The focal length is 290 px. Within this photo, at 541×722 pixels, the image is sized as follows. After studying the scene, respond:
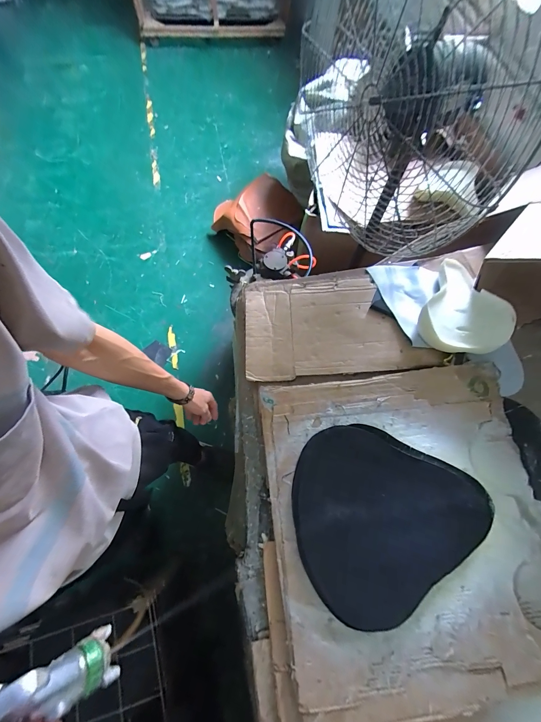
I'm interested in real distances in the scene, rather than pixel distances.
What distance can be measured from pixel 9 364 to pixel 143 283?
157.0 centimetres

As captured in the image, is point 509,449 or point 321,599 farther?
point 509,449

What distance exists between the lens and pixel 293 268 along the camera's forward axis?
3.659ft

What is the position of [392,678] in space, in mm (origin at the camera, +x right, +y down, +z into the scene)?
(211, 546, 492)

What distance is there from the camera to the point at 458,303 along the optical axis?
2.183 ft

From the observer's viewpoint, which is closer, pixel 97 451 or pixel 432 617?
pixel 97 451

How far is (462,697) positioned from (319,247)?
4.343ft

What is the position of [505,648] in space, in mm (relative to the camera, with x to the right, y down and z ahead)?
(414, 504, 502)

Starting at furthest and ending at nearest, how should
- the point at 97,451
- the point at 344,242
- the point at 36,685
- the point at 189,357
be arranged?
the point at 189,357 → the point at 344,242 → the point at 97,451 → the point at 36,685

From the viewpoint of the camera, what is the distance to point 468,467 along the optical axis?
1.984 feet

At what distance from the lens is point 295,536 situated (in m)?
0.57

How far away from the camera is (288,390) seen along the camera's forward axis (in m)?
0.65

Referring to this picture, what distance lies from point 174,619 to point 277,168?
7.798 feet

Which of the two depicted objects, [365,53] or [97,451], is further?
[365,53]

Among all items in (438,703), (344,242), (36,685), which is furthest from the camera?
(344,242)

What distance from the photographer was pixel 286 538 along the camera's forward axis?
1.882ft

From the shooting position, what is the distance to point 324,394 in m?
0.65

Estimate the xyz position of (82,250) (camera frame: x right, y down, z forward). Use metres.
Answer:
(-1.146, -0.672, 1.745)

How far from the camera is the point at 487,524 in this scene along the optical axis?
55.1 cm

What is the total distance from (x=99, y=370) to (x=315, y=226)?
105.0 cm

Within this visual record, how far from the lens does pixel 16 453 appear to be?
260mm

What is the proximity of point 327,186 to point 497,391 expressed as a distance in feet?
2.60

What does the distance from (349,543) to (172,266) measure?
5.404ft
